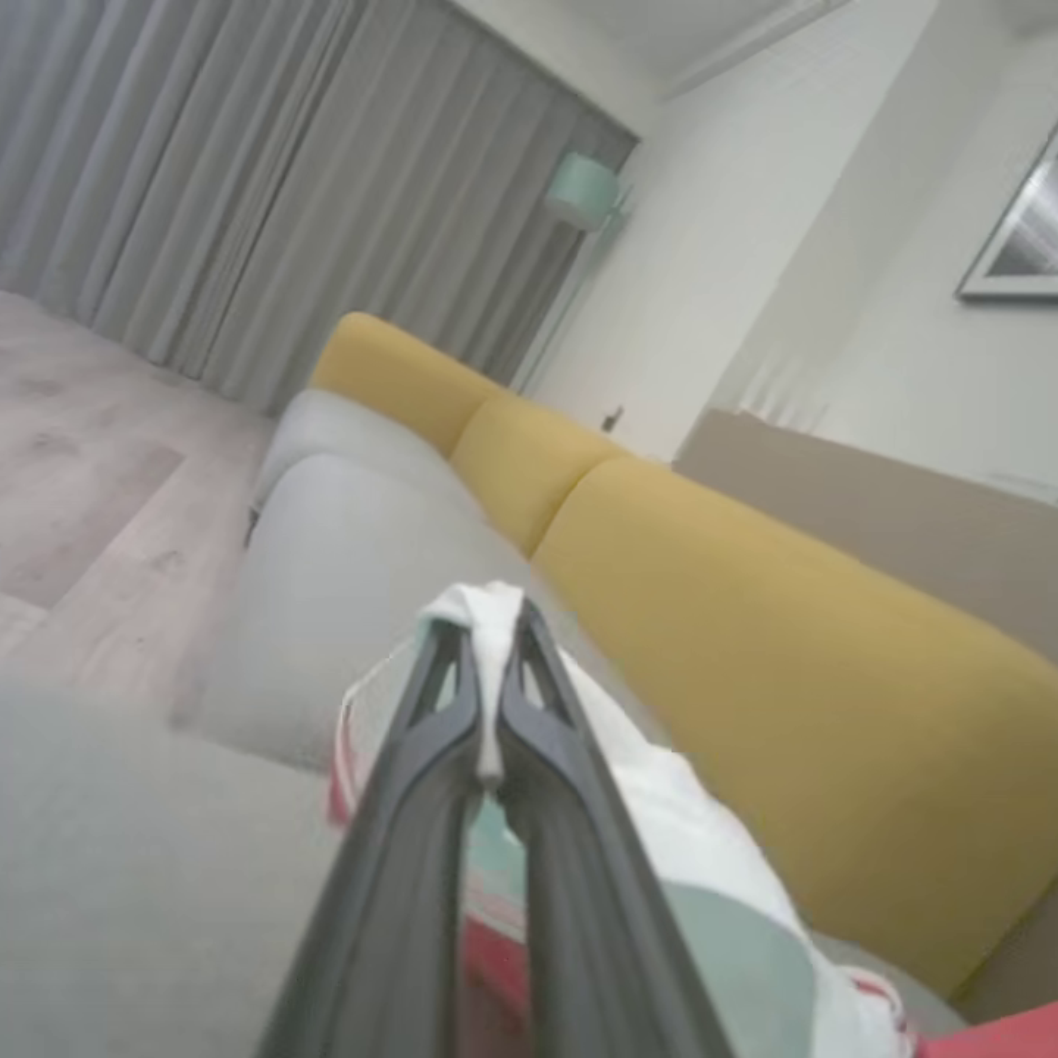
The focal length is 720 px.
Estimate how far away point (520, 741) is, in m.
0.08
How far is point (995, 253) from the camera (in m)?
1.63
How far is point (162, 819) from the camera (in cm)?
34.9
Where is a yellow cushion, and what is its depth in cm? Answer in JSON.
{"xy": [904, 751], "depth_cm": 75.0}
